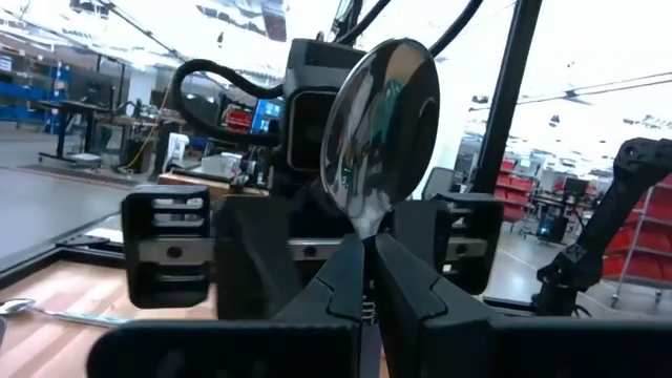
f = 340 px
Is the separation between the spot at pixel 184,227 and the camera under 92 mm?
No.
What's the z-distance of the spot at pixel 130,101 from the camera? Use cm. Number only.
519
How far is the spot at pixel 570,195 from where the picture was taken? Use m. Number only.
5.07
